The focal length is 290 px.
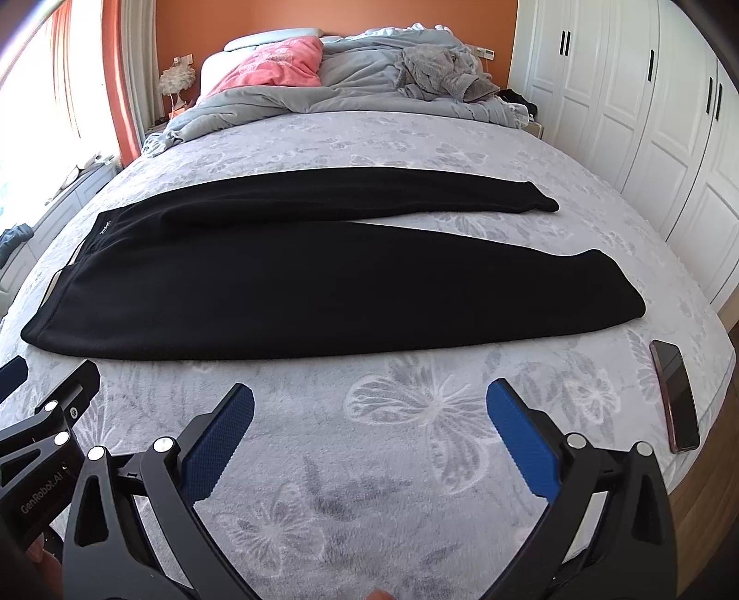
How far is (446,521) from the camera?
5.53 inches

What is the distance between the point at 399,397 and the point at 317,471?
0.273 feet

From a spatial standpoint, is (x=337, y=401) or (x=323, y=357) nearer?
(x=337, y=401)

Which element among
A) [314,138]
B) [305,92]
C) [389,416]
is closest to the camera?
[389,416]

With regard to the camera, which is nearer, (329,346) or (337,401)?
(337,401)

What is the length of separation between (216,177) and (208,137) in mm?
480

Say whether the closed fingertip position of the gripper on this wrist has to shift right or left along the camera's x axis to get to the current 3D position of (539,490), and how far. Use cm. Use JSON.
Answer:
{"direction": "right", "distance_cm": 5.0}

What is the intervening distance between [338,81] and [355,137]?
2.376 feet

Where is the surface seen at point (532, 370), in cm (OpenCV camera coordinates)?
(14.9, 6.4, 22.2)

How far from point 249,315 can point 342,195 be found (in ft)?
0.758

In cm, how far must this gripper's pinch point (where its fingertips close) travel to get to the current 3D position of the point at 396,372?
9.8

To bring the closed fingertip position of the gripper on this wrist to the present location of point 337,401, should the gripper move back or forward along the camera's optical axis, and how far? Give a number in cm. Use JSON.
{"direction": "forward", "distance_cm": 7.5}

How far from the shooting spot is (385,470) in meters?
0.168

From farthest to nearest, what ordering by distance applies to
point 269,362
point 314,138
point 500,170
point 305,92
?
point 305,92 > point 314,138 > point 500,170 > point 269,362

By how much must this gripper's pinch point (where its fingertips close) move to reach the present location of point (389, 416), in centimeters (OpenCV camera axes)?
(1.4, 4.9, 6.7)

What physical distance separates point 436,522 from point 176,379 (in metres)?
0.235

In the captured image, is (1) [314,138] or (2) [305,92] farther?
(2) [305,92]

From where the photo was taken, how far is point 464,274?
0.289 meters

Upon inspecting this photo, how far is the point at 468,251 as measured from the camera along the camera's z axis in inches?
12.27

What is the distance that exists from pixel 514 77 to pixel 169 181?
2517 millimetres

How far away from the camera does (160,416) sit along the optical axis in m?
0.176

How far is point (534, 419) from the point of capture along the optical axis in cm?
7.6

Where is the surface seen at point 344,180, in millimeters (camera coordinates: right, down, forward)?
(-37, -191, 427)

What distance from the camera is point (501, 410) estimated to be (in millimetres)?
96

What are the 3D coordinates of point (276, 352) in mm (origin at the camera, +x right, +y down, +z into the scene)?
(-76, 44, 226)

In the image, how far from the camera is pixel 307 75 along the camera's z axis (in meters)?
0.944

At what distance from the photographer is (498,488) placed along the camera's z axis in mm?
154
